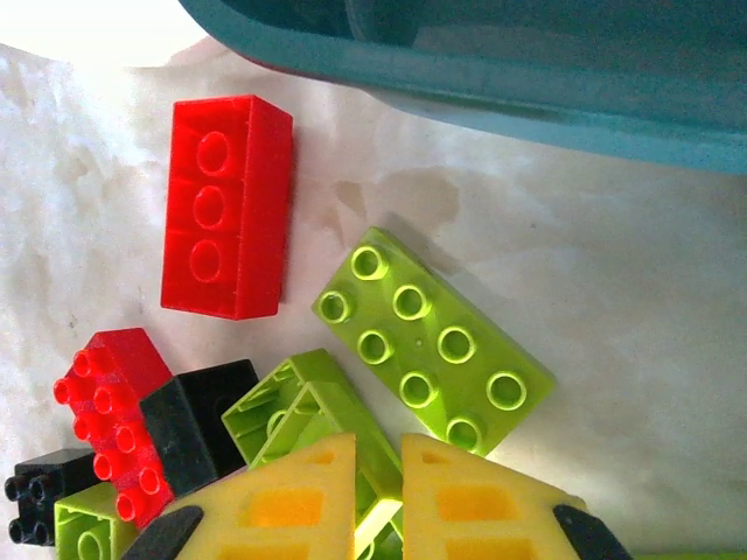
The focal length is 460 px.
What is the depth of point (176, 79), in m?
0.171
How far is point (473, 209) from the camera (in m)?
0.126
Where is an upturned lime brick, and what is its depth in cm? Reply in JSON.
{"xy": [321, 403], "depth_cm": 11.9}
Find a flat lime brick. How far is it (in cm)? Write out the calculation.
Pixel: (432, 338)
Opposite edges: (339, 270), (518, 426)
Span in the image = √((518 - 339)² + (426 - 270)²) = 237 px
Physical span ≈ 6.3 cm
Depth = focal length × physical span / span in the image = 460 × 6.3 / 237 = 12.2 cm
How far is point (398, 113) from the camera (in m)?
0.134
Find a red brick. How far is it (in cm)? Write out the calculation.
Pixel: (227, 204)
Opposite edges: (221, 317), (236, 96)
Span in the image = √((236 - 221)² + (317 - 96)²) = 222 px
Physical span ≈ 6.3 cm
Depth = focal length × physical span / span in the image = 460 × 6.3 / 222 = 13.1 cm
